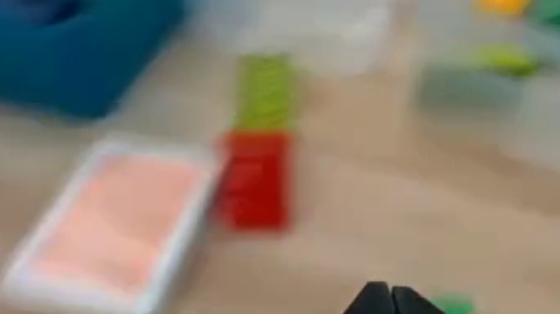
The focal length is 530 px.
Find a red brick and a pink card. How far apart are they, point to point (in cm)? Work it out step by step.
Red brick: at (254, 183), depth ~ 24.3 cm
Pink card: at (114, 230), depth ~ 23.6 cm
Difference across the image ~ 6.5 cm
Depth difference = 24.3 - 23.6 = 0.7 cm
Straight-line distance = sqrt(difference across the image**2 + depth difference**2) = sqrt(6.5**2 + 0.7**2) = 6.5 cm
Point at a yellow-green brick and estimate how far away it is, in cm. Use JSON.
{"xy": [267, 88], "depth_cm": 31.2}
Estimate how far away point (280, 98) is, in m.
0.307
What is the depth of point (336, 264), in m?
0.254
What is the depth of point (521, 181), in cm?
29.3
